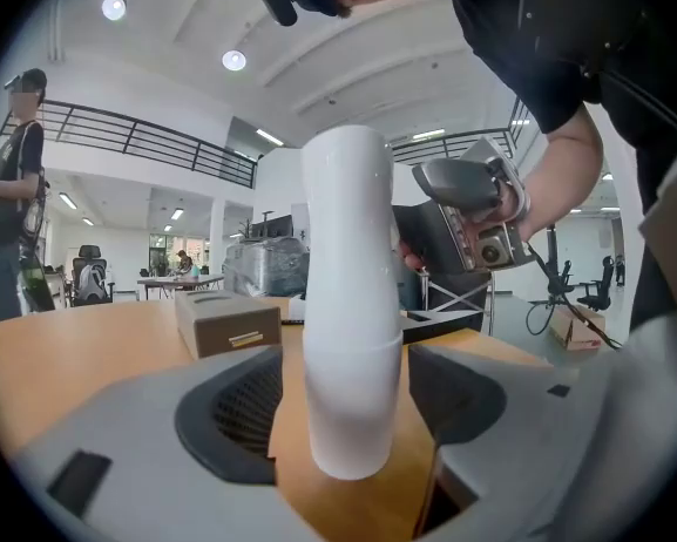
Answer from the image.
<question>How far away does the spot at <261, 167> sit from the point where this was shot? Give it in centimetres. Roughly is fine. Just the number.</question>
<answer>496</answer>
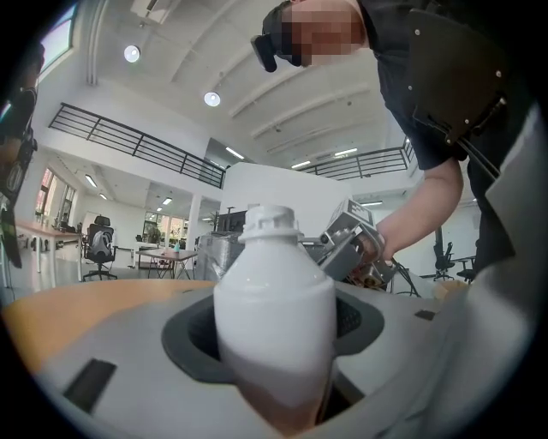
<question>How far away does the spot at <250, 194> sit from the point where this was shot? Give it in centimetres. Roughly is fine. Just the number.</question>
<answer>465</answer>
